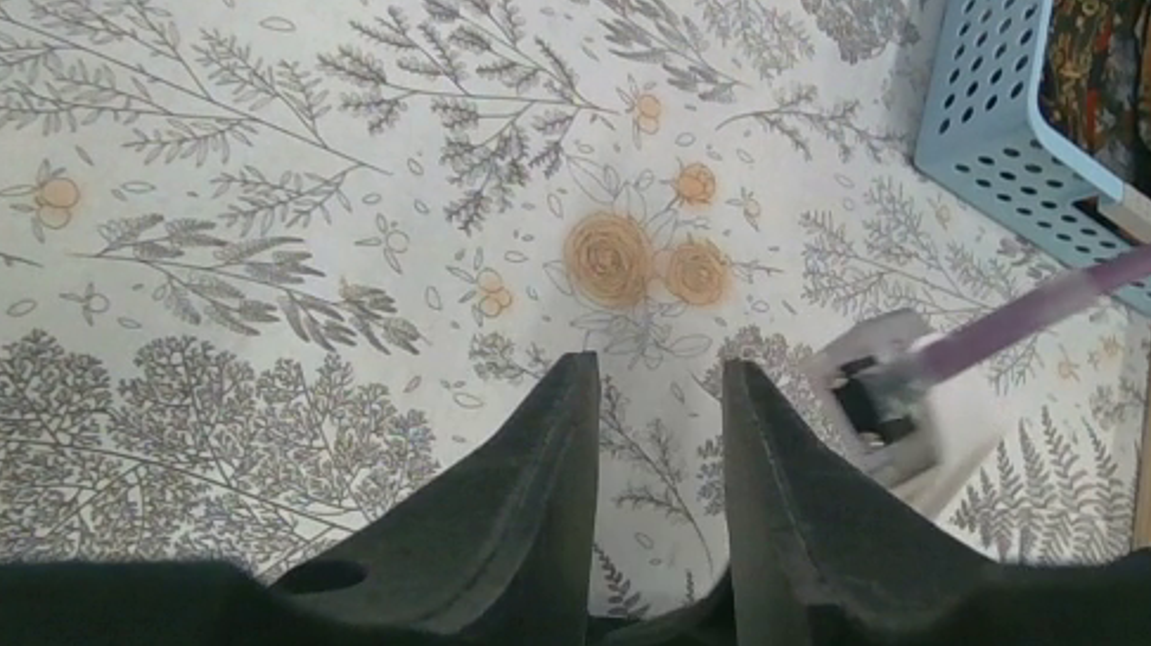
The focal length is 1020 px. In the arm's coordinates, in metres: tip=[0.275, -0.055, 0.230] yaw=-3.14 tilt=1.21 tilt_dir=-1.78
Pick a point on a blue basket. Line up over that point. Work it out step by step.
Blue basket: at (991, 150)
Spot straight below the gripper: (334, 465)
Gap right in the picture ≈ 0.266 m
Gap up in the picture ≈ 0.150 m
Picture right, in the arm's axes = (cos(yaw), sin(yaw)) = (cos(-3.14), sin(-3.14)) = (-1.000, -0.002)
Picture up, in the arm's axes = (-sin(yaw), cos(yaw)) = (0.002, -1.000)
Move = gap right × picture right + gap up × picture up = 0.266 × (-1.000, -0.002) + 0.150 × (0.002, -1.000) = (-0.266, -0.151) m
New position = tip + move = (0.275, -0.055) + (-0.266, -0.151) = (0.009, -0.206) m
Distance to move = √((-0.266)² + (-0.151)²) = 0.306 m
Already lined up (within 0.02 m)? 0.306 ≥ 0.02, so no
